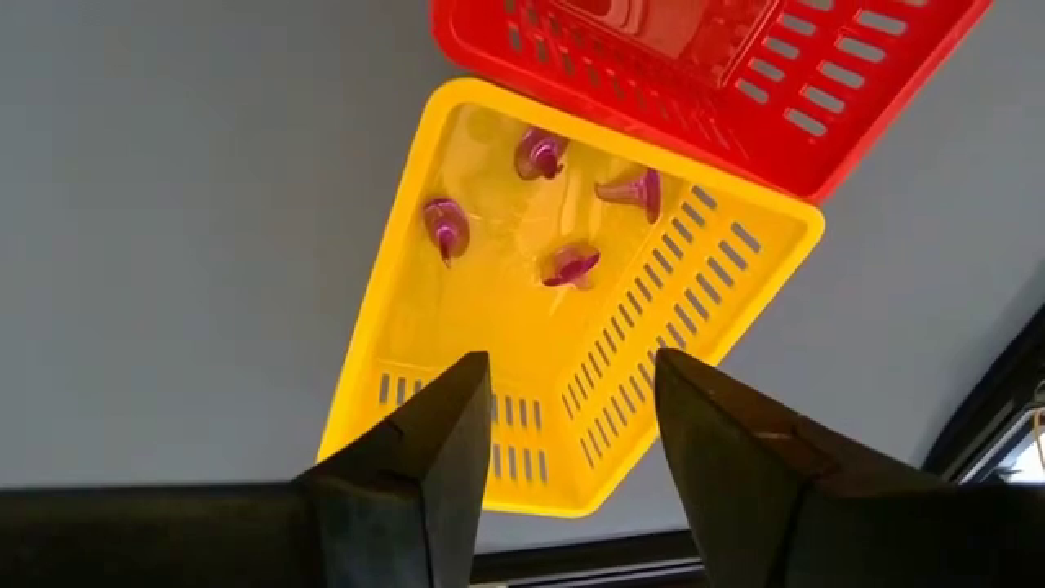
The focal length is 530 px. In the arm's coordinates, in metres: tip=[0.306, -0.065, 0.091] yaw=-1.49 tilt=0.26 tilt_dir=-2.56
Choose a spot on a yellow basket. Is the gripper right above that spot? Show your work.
Yellow basket: at (691, 271)
Where the gripper would land: (518, 195)
Offset right in the picture ~ 0.059 m
Offset up in the picture ~ -0.021 m
Picture right, in the arm's axes = (cos(yaw), sin(yaw)) = (cos(-1.49), sin(-1.49)) = (0.081, -0.997)
Picture up, in the arm's axes = (-sin(yaw), cos(yaw)) = (0.997, 0.081)
Move = offset right * picture right + offset up * picture up = 0.059 * (0.081, -0.997) + (-0.021) * (0.997, 0.081) = (-0.016, -0.061) m
New position = tip + move = (0.306, -0.065) + (-0.016, -0.061) = (0.290, -0.126) m
Length of the move = sqrt((-0.016)**2 + (-0.061)**2) = 0.063 m
Lined up (within 0.02 m)? 0.063 >= 0.02, so no
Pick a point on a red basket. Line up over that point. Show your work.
Red basket: at (763, 84)
Where the gripper would land: (518, 195)
Offset right in the picture ~ 0.075 m
Offset up in the picture ~ 0.039 m
Picture right, in the arm's axes = (cos(yaw), sin(yaw)) = (cos(-1.49), sin(-1.49)) = (0.081, -0.997)
Picture up, in the arm's axes = (-sin(yaw), cos(yaw)) = (0.997, 0.081)
Move = offset right * picture right + offset up * picture up = 0.075 * (0.081, -0.997) + 0.039 * (0.997, 0.081) = (0.045, -0.072) m
New position = tip + move = (0.306, -0.065) + (0.045, -0.072) = (0.351, -0.137) m
Length of the move = sqrt(0.045**2 + (-0.072)**2) = 0.085 m
Already lined up (within 0.02 m)? 0.085 >= 0.02, so no
